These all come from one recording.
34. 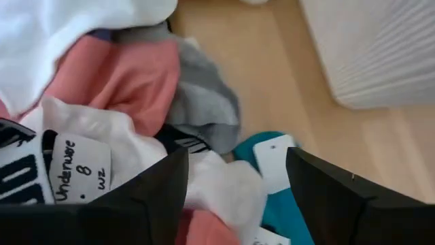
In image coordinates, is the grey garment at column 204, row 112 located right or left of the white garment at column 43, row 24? Right.
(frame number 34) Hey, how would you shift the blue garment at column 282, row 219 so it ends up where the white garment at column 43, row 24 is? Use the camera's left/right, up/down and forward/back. Left by 18.5 centimetres / up by 15.6 centimetres / back by 3.0 centimetres.
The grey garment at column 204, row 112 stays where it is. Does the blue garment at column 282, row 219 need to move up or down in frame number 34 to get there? Up.
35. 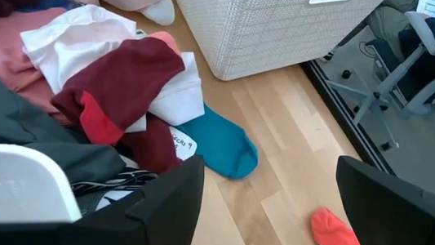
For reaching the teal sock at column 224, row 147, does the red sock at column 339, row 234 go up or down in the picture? Up.
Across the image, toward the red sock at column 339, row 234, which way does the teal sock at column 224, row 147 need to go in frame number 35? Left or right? Right.
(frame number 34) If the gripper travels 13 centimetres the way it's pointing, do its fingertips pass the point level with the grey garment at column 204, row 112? Yes.
